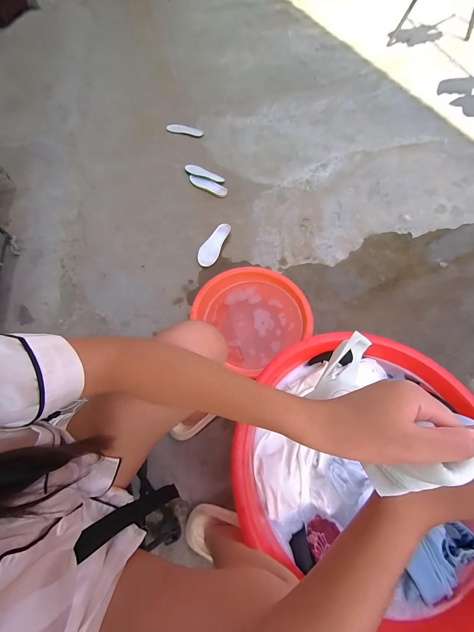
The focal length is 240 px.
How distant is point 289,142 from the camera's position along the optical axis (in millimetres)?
1304

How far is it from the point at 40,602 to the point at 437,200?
1603 mm

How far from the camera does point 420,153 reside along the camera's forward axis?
123.8 centimetres

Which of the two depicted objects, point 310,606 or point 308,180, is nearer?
point 310,606

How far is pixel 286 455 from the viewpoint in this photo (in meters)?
0.543

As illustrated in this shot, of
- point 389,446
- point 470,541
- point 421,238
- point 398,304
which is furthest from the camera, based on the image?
point 421,238

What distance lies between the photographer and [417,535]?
0.570ft

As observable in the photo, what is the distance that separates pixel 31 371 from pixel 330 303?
2.828 ft

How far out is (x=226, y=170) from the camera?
126.4 centimetres

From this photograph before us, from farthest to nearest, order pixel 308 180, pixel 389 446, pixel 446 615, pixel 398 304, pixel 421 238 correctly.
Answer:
pixel 308 180 → pixel 421 238 → pixel 398 304 → pixel 446 615 → pixel 389 446

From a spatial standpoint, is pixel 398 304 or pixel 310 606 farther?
pixel 398 304

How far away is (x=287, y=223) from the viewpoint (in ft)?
3.407

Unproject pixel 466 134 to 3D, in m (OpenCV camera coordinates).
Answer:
(1.278, -1.010, 1.318)

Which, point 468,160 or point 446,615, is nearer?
point 446,615

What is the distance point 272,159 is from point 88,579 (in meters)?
1.514

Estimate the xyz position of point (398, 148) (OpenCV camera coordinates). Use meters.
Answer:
(0.852, -0.887, 1.251)

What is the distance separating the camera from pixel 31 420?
202 millimetres

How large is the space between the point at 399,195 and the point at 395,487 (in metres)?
1.337

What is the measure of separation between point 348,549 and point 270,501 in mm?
395

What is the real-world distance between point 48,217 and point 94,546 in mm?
1361

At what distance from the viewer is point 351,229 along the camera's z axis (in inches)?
40.30

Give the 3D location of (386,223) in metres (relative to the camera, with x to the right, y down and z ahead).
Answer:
(0.653, -0.405, 1.037)

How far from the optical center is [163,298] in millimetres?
899
